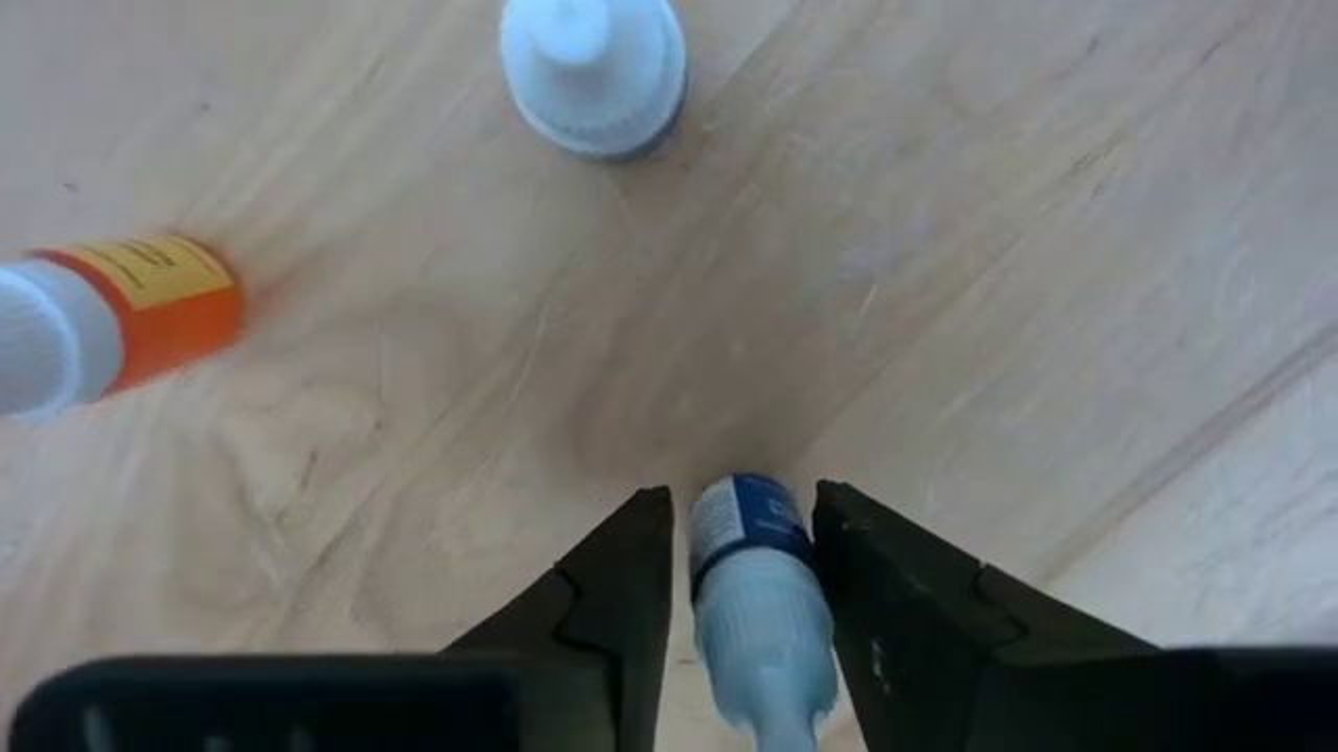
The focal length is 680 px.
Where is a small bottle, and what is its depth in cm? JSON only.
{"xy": [118, 310], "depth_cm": 8.4}
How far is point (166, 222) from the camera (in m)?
0.101
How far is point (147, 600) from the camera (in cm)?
12.3
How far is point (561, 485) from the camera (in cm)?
11.7
